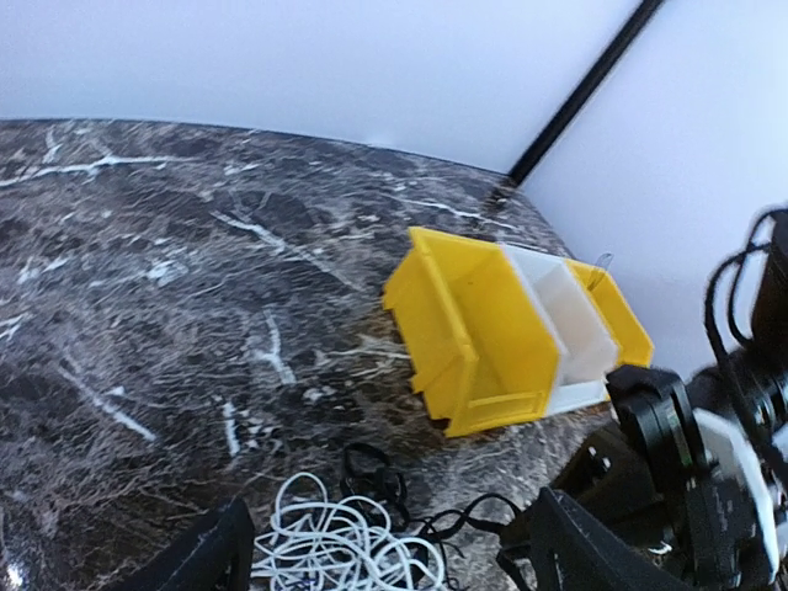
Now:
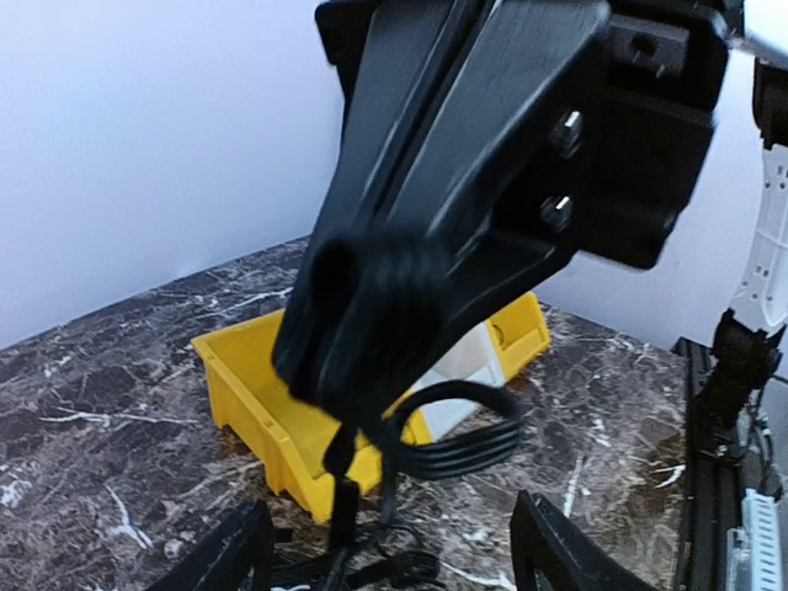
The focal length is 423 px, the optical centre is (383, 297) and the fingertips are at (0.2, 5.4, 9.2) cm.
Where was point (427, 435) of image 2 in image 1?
[543, 410]
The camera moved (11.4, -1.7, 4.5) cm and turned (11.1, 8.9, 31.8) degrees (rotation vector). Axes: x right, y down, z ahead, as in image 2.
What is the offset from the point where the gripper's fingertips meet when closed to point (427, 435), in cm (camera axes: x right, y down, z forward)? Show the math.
Match in image 1: (543, 410)
Lens distortion: too large to triangulate
Depth ≈ 33.0 cm
Right of the camera ≈ 3.6 cm
Down from the camera ≈ 11.2 cm
Offset = (right, down, depth) − fingertips = (3.6, 11.2, 33.0) − (0.2, 5.4, 9.2) = (3.4, 5.8, 23.8) cm
Between the fingers? no
